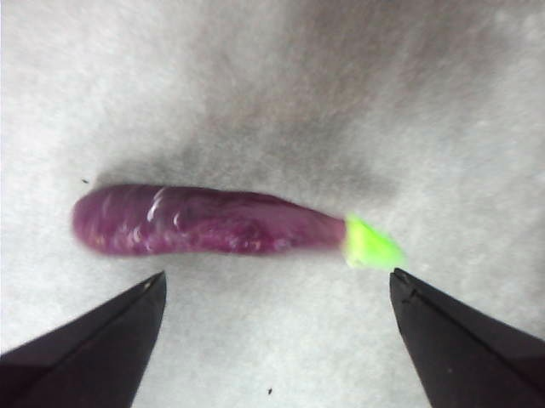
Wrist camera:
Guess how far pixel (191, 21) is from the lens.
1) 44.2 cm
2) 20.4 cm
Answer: 2)
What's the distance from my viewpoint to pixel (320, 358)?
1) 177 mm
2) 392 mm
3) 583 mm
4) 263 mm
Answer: 4)
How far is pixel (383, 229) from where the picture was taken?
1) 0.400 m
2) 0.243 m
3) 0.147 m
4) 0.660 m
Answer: 2)
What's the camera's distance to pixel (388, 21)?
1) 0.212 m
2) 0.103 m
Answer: 1)
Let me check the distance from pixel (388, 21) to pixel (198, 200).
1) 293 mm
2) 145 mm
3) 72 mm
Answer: 2)
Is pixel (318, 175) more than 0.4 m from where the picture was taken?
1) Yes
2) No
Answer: 2)
